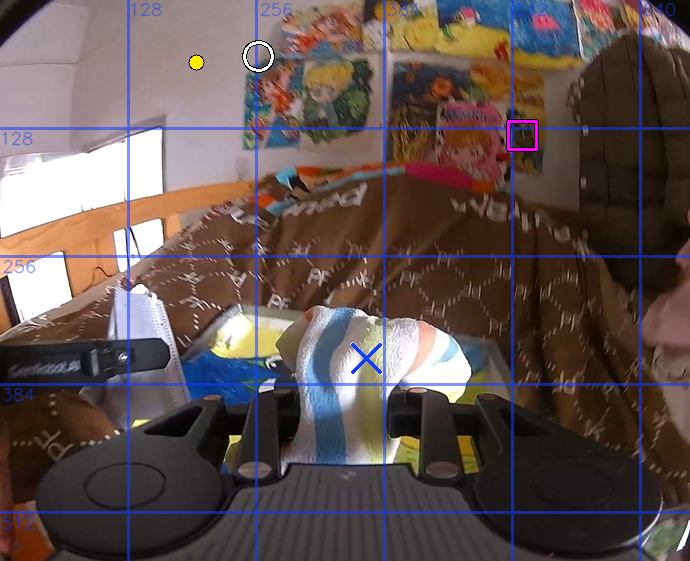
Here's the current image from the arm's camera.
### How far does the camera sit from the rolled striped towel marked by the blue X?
11.6 centimetres

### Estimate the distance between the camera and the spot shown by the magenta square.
81.3 centimetres

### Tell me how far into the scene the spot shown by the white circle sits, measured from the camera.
94.1 centimetres

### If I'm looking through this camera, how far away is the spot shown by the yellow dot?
100.6 centimetres

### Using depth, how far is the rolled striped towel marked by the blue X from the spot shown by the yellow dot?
155.8 centimetres

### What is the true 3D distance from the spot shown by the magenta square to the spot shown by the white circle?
101.1 centimetres

